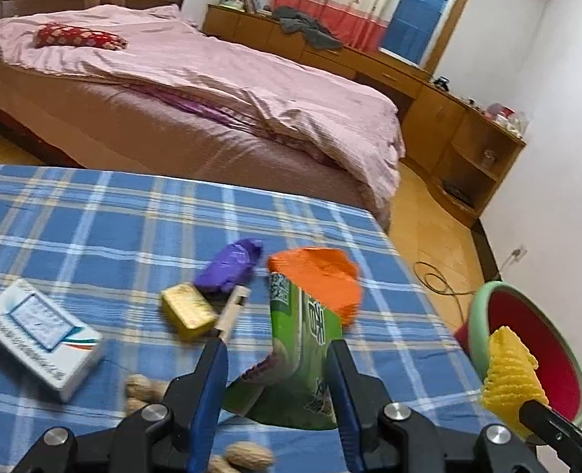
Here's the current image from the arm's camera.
Measured from the camera, the surface at (x=219, y=137) is ninety-one centimetres away.
The surface at (x=434, y=320) and the surface at (x=184, y=310) differ in depth, and the closer of them is the surface at (x=184, y=310).
Seen from the camera, of the surface at (x=502, y=85) and the surface at (x=430, y=318) the further one is the surface at (x=502, y=85).
The camera sees the surface at (x=205, y=27) at a depth of three hundred five centimetres.
In this image, the depth of the surface at (x=565, y=314) is roughly ninety-nine centimetres.
The vector from the surface at (x=502, y=85) to the surface at (x=565, y=314) has a length of two hundred sixty-nine centimetres.
Measured in 3D, the distance from the surface at (x=205, y=27) to the surface at (x=184, y=310) is three hundred seventy-two centimetres.
